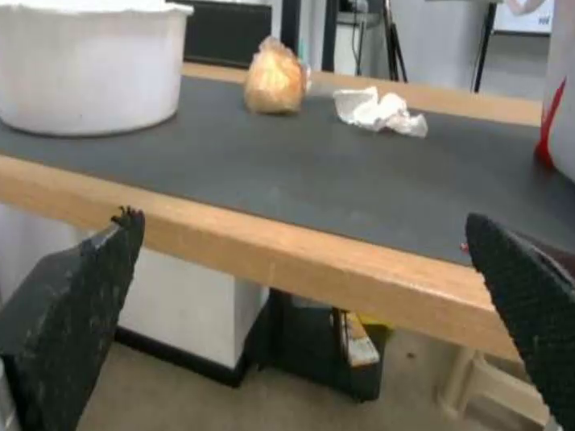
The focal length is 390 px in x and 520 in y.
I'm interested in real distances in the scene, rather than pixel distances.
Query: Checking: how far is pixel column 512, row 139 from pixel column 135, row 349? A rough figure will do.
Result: 123 centimeters.
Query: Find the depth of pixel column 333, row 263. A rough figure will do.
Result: 23 centimeters.
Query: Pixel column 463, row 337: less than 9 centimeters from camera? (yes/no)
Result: No.
